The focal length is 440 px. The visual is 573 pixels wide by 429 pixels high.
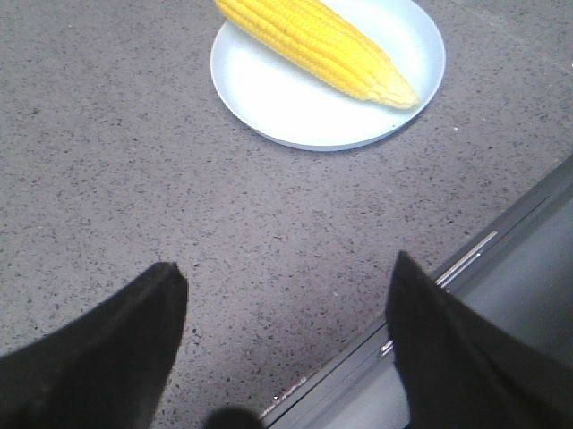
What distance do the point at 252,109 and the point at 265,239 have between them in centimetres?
11.0

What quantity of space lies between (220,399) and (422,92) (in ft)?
0.836

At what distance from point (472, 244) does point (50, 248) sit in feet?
0.926

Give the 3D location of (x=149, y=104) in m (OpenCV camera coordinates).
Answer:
(-0.113, -0.074, 0.362)

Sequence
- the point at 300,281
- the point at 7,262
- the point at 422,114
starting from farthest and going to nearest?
the point at 422,114, the point at 7,262, the point at 300,281

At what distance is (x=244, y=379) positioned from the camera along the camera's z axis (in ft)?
0.834

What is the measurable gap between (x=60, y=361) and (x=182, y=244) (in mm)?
231

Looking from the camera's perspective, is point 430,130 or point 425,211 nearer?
point 425,211

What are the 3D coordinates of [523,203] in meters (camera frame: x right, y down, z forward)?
(0.159, 0.006, 0.298)

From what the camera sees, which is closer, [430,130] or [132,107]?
[430,130]

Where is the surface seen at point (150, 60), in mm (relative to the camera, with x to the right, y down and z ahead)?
(-120, -118, 387)

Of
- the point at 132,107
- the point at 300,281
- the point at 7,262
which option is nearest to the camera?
the point at 300,281

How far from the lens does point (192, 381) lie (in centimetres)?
25.6

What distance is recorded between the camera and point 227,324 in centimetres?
27.0

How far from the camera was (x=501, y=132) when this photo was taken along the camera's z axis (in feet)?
1.069

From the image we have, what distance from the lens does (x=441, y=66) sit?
0.337 metres

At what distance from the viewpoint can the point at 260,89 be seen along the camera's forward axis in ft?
1.173

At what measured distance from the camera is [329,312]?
0.270m

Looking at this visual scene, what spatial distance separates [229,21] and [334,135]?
0.468ft

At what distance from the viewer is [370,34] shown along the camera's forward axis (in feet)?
1.250

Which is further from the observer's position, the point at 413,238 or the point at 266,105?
the point at 266,105

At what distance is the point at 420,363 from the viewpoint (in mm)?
97

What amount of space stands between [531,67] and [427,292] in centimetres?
33.0
